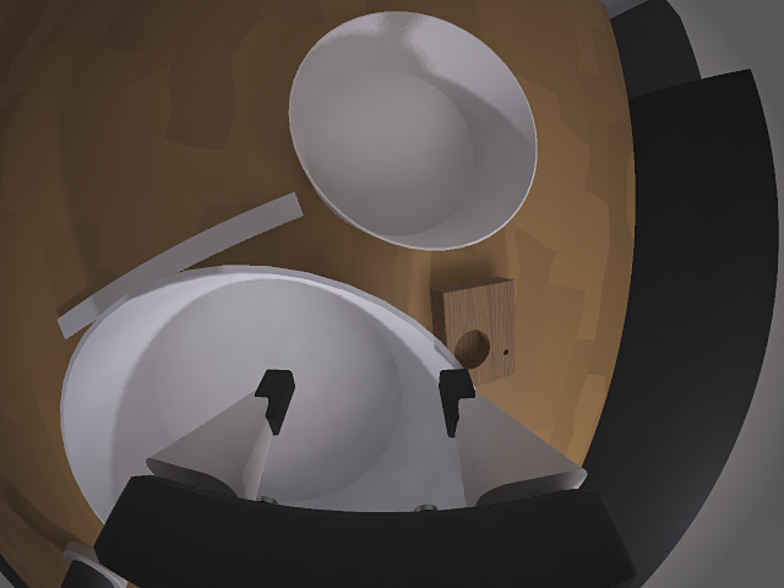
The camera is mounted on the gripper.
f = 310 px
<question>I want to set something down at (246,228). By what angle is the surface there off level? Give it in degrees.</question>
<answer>0</answer>
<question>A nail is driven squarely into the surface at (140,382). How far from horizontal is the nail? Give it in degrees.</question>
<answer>8</answer>
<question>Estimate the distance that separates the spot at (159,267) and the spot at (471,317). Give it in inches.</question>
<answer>8.1</answer>
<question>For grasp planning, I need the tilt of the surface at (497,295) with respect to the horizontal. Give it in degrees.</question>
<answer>0</answer>
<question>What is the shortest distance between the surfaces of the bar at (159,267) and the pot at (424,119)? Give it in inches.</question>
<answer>0.4</answer>
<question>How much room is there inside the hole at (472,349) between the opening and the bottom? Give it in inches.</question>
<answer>0.5</answer>
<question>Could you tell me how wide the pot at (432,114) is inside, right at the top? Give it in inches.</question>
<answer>5.3</answer>
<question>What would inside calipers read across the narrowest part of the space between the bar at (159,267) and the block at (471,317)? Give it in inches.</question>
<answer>3.8</answer>
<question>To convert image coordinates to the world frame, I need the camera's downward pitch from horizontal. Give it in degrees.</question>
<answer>71</answer>
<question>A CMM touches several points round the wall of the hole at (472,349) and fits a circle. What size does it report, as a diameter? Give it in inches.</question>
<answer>1.1</answer>
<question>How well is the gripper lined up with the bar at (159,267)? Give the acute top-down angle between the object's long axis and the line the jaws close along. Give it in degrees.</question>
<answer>20</answer>
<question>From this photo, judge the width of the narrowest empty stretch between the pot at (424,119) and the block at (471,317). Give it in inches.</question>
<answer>1.4</answer>
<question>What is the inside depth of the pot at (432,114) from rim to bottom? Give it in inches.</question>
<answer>2.2</answer>
